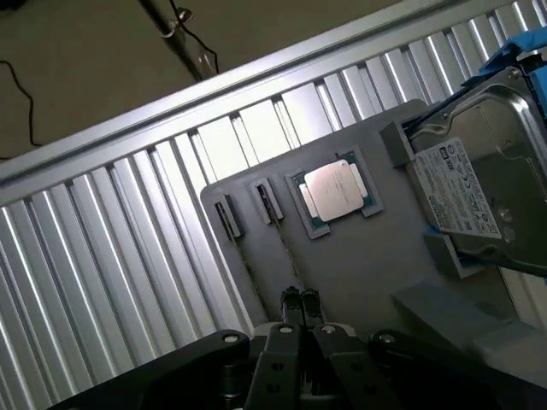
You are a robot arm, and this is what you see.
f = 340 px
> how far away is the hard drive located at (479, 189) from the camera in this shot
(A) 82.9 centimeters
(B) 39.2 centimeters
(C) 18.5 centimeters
(C)
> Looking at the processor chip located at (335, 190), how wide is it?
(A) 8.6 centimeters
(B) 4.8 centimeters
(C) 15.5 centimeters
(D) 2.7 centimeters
(B)
